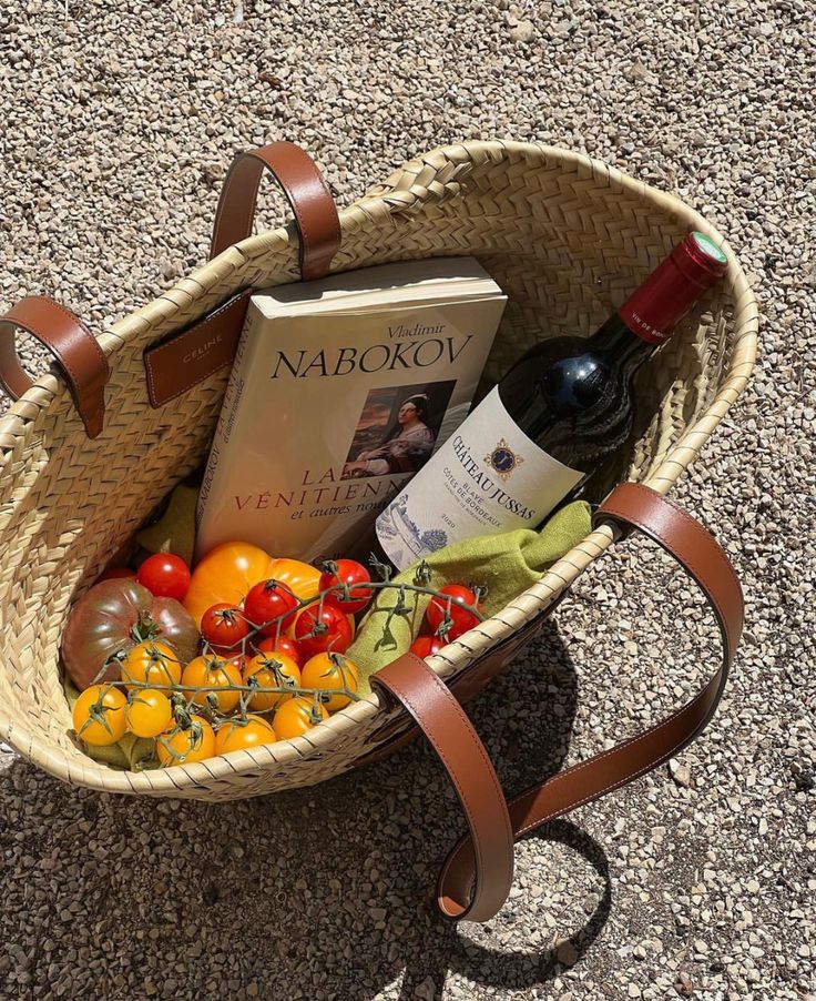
The depth of the point at (523, 71) is one thousand two hundred thirty-three millimetres.
From where the picture was taken, the green cloth napkin at (470, 569) is about nine hundred twenty-eight millimetres away.
The z-distance from the camera to the leather strap loop at (634, 749) is nine hundred sixteen millimetres.
From where the picture was taken, the dark heirloom tomato at (121, 629) is about nine hundred thirty-six millimetres away.
Along the camera's viewing axis, the orange tomato at (243, 576) is nine hundred ninety-one millimetres out.
The distance between the lens and the point at (245, 462) is nine hundred seventy-one millimetres.
The depth of the hardcover book at (343, 402) is nine hundred sixty-eight millimetres.
